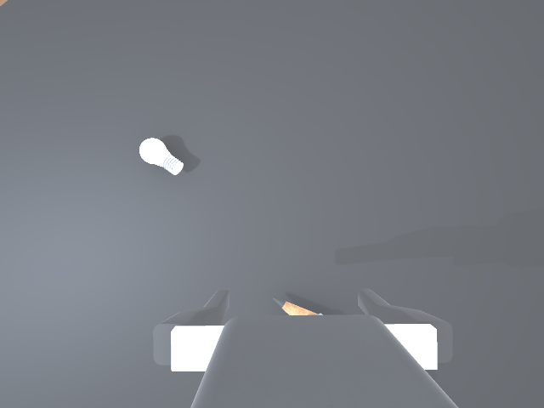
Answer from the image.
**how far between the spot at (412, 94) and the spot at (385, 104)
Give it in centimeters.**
2.2cm

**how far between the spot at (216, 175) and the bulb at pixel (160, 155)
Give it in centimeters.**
4.4cm

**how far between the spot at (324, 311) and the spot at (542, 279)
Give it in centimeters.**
16.6cm

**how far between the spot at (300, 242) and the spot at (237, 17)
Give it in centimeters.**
18.8cm

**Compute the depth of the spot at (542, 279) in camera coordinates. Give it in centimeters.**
22.2cm

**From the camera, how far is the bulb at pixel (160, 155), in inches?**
8.7in

